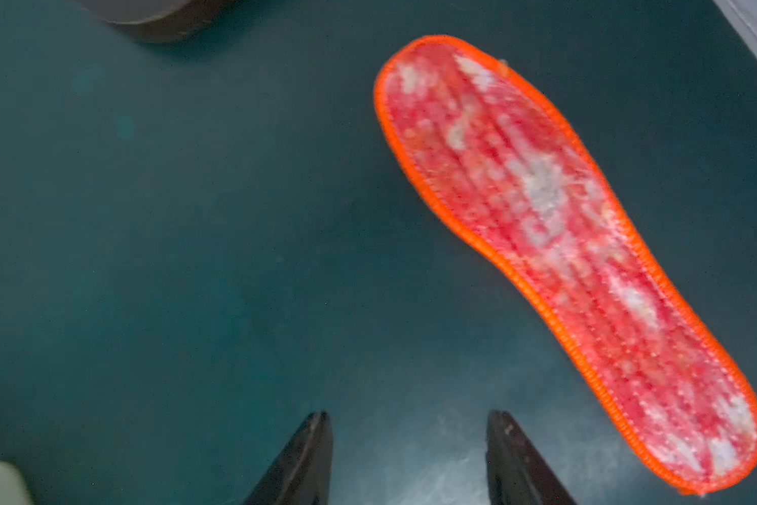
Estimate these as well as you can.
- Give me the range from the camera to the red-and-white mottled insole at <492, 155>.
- Approx. 6.8 inches
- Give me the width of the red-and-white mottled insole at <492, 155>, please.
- Approx. 2.3 inches
